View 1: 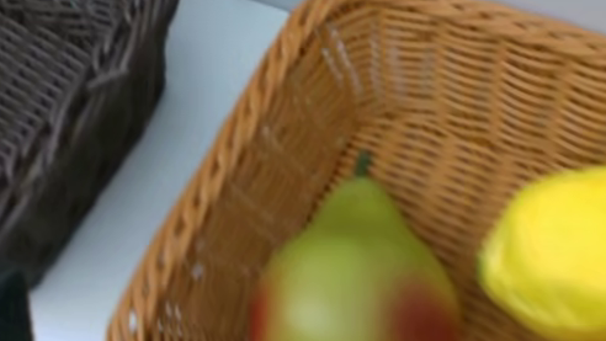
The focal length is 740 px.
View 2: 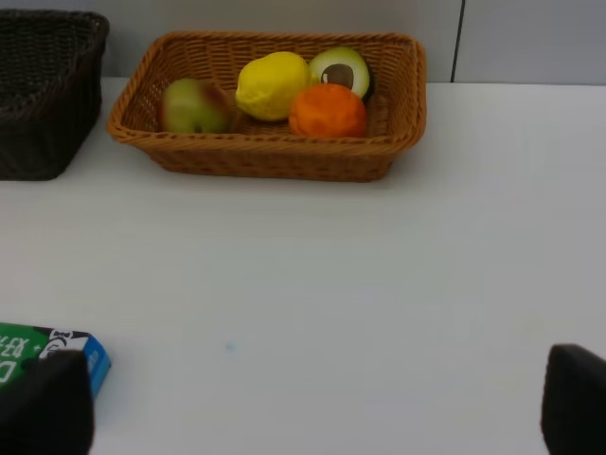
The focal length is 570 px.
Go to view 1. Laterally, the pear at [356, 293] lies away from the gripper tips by 0.4 inches to the right.
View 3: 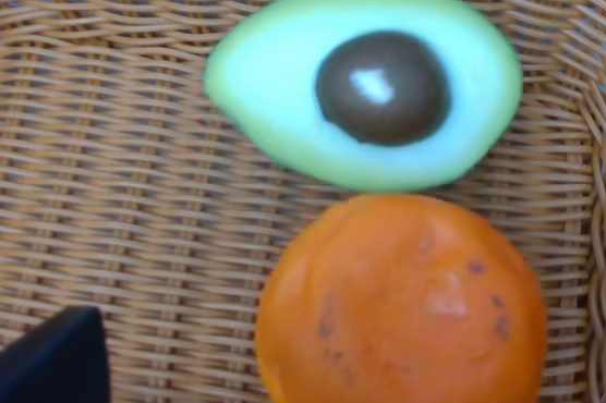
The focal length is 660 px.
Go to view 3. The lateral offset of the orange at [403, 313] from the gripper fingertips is 0.3 inches to the right.
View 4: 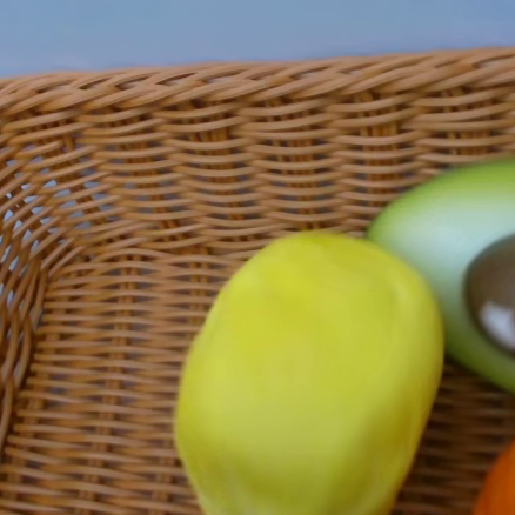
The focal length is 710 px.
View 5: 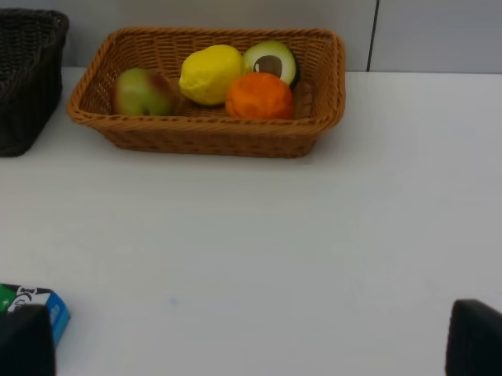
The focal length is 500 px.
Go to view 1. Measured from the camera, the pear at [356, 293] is 8.9 inches away.
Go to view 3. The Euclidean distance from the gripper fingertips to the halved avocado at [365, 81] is 3.1 inches.
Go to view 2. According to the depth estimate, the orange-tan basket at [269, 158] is 20.7 inches from the camera.
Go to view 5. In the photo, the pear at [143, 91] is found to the left of the gripper.
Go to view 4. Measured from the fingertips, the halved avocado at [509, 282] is 3.4 inches away.
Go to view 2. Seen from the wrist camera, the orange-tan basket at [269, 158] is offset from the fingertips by 1.3 inches to the left.
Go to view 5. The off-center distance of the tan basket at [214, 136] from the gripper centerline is 1.1 inches to the left.
